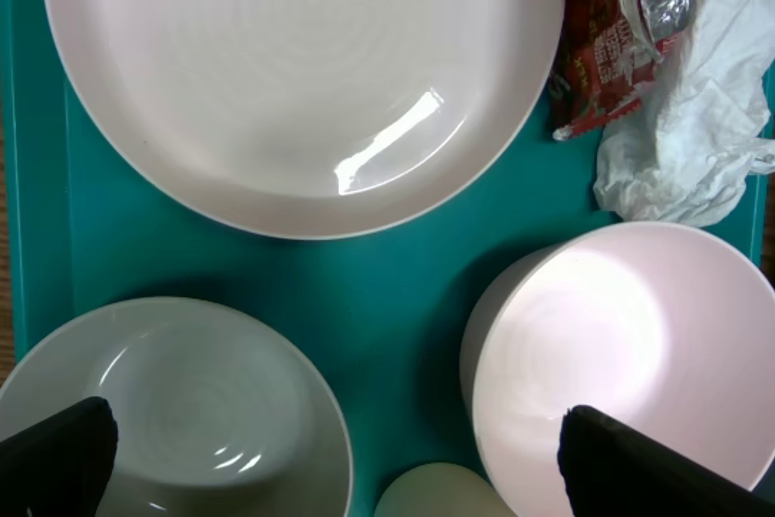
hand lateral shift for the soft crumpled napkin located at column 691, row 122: 12.7 cm right.
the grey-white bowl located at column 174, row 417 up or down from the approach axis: Down.
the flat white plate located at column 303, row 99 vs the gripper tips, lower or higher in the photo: Higher.
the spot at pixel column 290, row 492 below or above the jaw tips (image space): Below.
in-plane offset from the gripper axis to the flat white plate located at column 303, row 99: 1.4 cm left and 4.8 cm up.
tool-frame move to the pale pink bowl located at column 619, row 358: 12.5 cm right, 5.8 cm down and 9.6 cm forward.
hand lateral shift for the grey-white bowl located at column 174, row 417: 6.8 cm left.
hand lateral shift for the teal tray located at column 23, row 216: 11.7 cm left.
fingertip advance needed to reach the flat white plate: 12.4 cm.
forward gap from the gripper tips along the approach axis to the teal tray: 9.0 cm.
